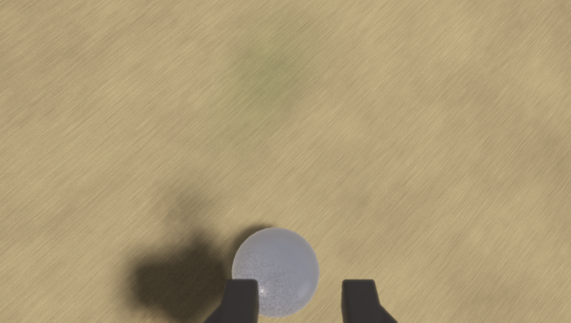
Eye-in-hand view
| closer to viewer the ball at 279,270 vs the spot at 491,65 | the ball at 279,270 |
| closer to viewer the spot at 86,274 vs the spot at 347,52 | the spot at 86,274 |
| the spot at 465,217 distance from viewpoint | 241 millimetres |
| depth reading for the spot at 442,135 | 243 millimetres |
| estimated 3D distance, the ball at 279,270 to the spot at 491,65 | 181 millimetres |
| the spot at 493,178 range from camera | 248 millimetres |
